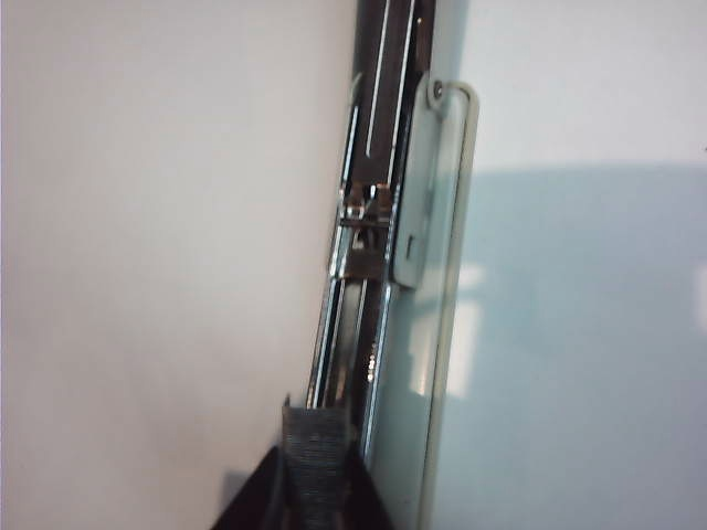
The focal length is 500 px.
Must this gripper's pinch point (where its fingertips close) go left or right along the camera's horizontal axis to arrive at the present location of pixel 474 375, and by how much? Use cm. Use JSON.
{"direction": "right", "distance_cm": 4.0}

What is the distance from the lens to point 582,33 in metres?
0.14

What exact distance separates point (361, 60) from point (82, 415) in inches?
6.14

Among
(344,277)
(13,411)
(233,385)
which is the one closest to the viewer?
(344,277)

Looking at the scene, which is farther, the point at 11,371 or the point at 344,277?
the point at 11,371

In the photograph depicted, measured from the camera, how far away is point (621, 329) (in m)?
0.12

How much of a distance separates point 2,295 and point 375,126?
17.4cm

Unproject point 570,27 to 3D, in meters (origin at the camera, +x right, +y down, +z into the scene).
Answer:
(0.057, -0.064, 0.136)

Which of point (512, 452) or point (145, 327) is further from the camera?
point (145, 327)

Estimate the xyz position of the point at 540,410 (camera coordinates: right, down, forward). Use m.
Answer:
(0.046, 0.038, 0.130)

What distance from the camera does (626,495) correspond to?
0.397 ft

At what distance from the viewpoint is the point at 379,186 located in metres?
0.12

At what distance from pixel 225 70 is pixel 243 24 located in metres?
0.02

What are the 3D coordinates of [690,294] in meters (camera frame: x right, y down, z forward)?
(0.079, 0.007, 0.121)

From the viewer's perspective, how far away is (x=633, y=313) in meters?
0.12

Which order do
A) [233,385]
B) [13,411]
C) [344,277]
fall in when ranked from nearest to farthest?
[344,277] → [233,385] → [13,411]

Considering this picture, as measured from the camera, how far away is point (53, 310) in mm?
191

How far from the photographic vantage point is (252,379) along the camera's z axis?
15.9 centimetres

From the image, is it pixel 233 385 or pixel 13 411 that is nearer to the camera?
pixel 233 385

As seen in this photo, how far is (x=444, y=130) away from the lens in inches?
5.42

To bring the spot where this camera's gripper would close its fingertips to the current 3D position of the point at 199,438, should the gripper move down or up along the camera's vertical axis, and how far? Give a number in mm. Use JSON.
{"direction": "down", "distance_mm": 20}

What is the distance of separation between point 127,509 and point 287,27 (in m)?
0.17

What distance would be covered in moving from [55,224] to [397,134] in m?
0.15

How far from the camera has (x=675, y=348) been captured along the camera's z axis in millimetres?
121

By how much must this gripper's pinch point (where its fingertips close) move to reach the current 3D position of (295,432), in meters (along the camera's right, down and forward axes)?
(-0.003, -0.005, 0.001)

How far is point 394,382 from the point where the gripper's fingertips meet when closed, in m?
0.04

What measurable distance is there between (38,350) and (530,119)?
192 millimetres
